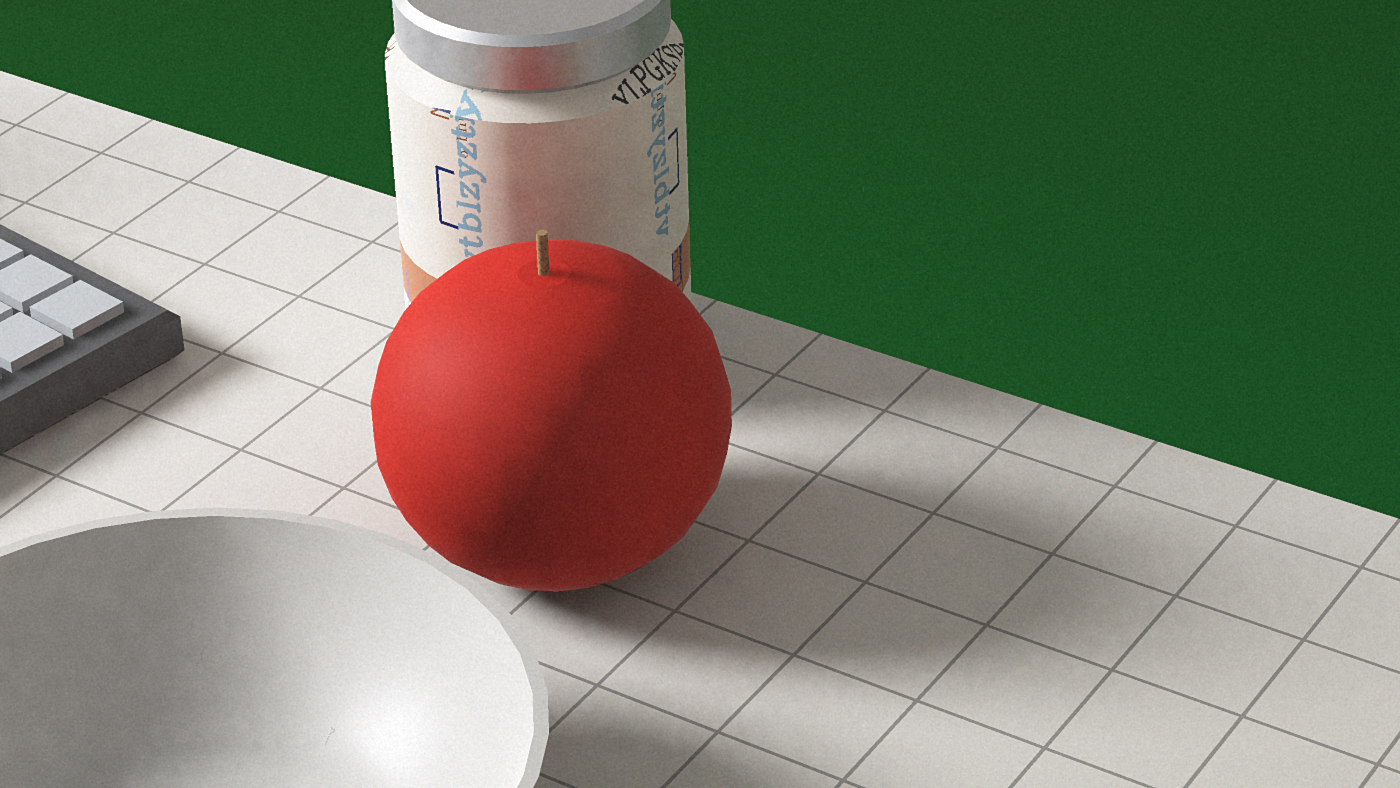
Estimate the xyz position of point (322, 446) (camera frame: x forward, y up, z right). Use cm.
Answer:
(83.3, -1.2, -9.0)

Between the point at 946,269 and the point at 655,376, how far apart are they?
1954 mm

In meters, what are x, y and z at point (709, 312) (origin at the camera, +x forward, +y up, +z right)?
(0.879, 0.020, 0.002)

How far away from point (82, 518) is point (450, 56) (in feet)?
0.449

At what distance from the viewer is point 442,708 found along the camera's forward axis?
0.715 meters

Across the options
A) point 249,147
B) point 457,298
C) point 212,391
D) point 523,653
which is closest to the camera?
point 523,653

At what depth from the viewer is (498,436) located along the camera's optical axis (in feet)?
2.422

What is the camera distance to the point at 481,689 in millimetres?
707

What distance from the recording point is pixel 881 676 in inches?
29.73

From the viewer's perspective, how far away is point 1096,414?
8.261ft

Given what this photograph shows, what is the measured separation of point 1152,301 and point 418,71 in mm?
1876

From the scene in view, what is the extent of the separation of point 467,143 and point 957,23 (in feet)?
7.381

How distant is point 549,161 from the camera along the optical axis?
804 millimetres

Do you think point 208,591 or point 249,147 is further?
point 249,147

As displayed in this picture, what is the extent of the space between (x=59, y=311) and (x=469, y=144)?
4.71 inches

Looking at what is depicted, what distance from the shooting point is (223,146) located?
955 millimetres

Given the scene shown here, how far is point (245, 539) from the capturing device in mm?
739

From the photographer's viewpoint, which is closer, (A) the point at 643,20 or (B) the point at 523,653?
(B) the point at 523,653

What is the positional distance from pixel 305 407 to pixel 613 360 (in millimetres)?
131

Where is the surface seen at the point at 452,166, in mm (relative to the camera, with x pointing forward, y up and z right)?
(810, 53, -57)

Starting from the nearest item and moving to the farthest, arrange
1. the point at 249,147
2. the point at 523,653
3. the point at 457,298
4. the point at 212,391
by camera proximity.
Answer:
the point at 523,653, the point at 457,298, the point at 212,391, the point at 249,147

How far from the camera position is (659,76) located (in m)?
0.812
